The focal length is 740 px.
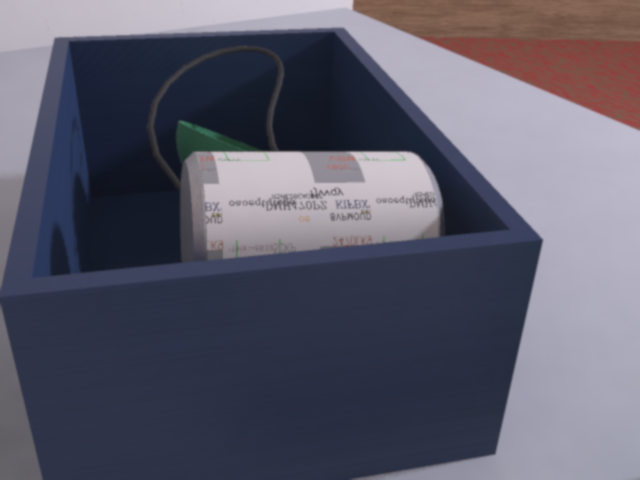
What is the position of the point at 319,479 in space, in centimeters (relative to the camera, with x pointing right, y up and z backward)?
(0.0, -10.7, -33.2)

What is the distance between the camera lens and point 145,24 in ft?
3.002

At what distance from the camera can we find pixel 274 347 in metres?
0.286

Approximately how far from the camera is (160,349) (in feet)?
0.897

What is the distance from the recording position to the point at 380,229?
0.315 meters

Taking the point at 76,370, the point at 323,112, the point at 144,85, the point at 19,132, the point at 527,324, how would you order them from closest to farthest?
the point at 76,370, the point at 527,324, the point at 144,85, the point at 323,112, the point at 19,132

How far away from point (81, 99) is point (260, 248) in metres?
0.270

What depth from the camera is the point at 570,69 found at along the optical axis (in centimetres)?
336.5

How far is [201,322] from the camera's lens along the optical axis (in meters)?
0.271

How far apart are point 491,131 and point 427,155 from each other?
1.102 ft

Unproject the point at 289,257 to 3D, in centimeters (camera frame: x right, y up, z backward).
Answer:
(-1.1, -0.6, -27.3)

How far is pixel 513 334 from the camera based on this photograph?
0.313 m

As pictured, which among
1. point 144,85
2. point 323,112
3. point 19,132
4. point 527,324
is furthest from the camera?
point 19,132

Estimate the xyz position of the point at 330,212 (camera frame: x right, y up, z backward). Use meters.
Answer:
(0.004, 0.012, -0.310)

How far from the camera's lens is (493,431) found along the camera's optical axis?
1.125 ft

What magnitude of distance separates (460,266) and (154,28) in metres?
0.741

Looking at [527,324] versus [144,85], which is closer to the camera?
[527,324]

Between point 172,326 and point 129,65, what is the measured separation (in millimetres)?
291

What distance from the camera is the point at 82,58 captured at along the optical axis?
49.6 centimetres

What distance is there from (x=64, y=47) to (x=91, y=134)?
0.226ft

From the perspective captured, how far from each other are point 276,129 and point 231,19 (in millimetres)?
474

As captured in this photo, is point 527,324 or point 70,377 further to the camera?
point 527,324

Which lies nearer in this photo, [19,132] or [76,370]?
[76,370]
